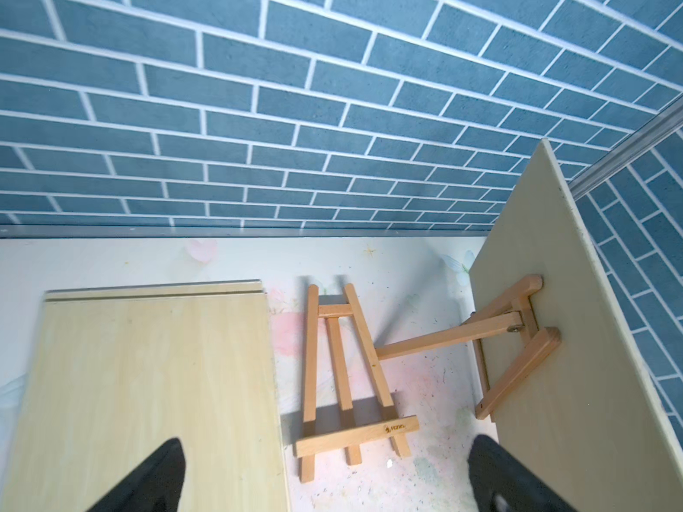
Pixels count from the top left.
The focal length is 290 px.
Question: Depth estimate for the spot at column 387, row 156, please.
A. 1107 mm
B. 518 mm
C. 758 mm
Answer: B

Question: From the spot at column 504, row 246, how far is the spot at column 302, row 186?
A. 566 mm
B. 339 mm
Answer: B

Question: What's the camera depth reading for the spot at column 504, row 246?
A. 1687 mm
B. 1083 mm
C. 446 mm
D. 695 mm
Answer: C

